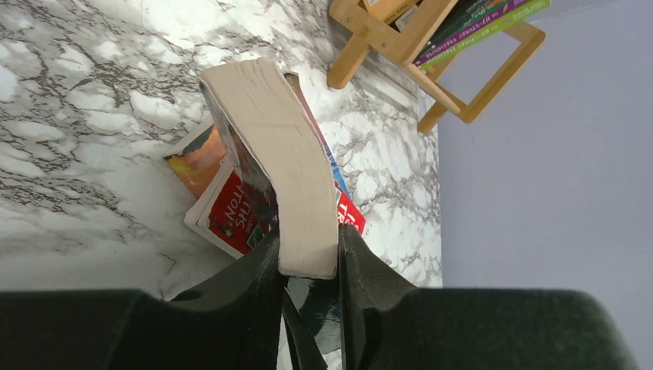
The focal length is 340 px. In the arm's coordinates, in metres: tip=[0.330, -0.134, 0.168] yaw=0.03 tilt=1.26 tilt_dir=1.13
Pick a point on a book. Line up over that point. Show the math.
Book: pixel (193, 157)
Going straight down, the gripper lands at: (138, 232)
Offset right in the image ≈ 0.024 m
Offset up in the image ≈ 0.056 m
Image right, in the arm's axes = (cos(yaw), sin(yaw)) = (cos(0.03), sin(0.03)) = (1.000, 0.030)
Image up, in the arm's axes = (-sin(yaw), cos(yaw)) = (-0.030, 1.000)
Move = offset right × image right + offset up × image up = 0.024 × (1.000, 0.030) + 0.056 × (-0.030, 1.000) = (0.022, 0.057) m
Goal = tip + move = (0.330, -0.134) + (0.022, 0.057) = (0.352, -0.077) m
Distance to move = √(0.022² + 0.057²) = 0.061 m
Lined up already (within 0.02 m)? 0.061 ≥ 0.02, so no
